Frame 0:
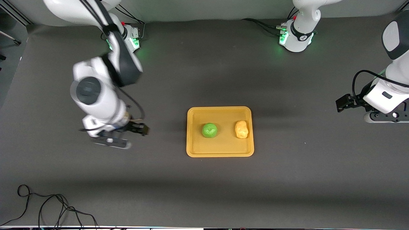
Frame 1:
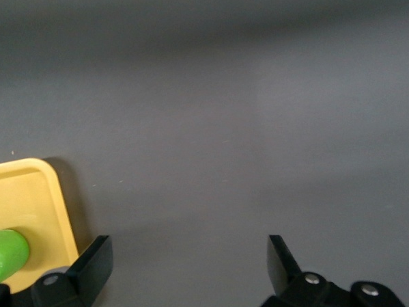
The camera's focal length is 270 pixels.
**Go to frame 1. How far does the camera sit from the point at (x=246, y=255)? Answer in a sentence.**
The estimated depth of the point at (x=246, y=255) from the camera is 449 millimetres.

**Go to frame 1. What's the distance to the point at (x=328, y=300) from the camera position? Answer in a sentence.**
The camera's distance to the point at (x=328, y=300) comes out to 97 millimetres.

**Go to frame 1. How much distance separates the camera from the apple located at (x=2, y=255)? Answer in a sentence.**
In camera coordinates, the apple located at (x=2, y=255) has a depth of 361 millimetres.

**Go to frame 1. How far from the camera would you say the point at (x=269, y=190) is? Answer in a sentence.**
The photo places the point at (x=269, y=190) at a depth of 438 millimetres.

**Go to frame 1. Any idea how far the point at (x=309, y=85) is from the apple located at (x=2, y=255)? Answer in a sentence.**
The distance from the point at (x=309, y=85) to the apple located at (x=2, y=255) is 517 millimetres.

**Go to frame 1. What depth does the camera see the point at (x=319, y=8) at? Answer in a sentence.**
The depth of the point at (x=319, y=8) is 413 millimetres.

